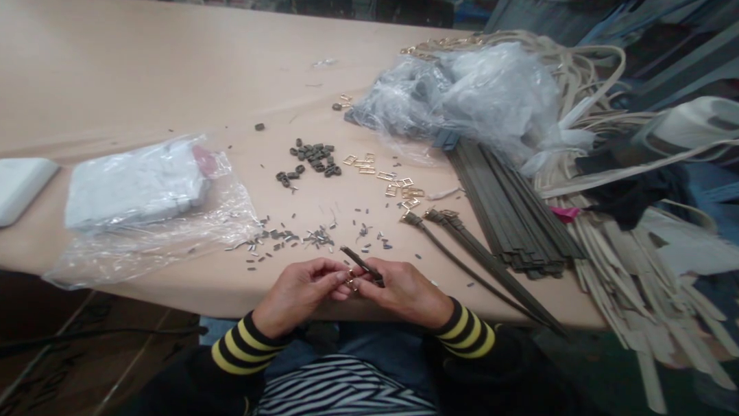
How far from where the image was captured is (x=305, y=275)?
233 mm

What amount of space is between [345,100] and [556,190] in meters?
0.484

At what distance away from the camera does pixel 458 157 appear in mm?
440

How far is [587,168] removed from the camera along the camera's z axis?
365mm

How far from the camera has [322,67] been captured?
1.948 ft

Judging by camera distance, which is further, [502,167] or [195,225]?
[502,167]

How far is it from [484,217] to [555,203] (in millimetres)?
115

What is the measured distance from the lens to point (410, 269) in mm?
239

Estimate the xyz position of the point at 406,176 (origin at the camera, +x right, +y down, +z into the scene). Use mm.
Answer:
(66, -78, 414)

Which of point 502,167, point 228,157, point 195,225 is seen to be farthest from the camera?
point 502,167

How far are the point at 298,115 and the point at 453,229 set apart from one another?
0.440 metres

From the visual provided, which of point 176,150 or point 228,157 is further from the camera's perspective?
point 228,157

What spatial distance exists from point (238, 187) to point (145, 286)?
0.213 meters

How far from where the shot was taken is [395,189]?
1.273 feet

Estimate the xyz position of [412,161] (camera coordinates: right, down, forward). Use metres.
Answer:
(0.080, -0.118, 0.428)

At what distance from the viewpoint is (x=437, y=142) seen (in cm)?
43.9

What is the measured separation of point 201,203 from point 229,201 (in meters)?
0.045

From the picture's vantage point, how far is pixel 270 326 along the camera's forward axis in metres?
0.187

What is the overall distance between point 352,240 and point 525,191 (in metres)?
0.303

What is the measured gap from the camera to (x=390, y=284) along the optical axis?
232 millimetres

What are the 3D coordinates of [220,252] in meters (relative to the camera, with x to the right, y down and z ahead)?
(-0.206, 0.082, 0.279)

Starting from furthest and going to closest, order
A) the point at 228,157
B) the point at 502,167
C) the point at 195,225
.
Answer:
the point at 502,167 → the point at 228,157 → the point at 195,225
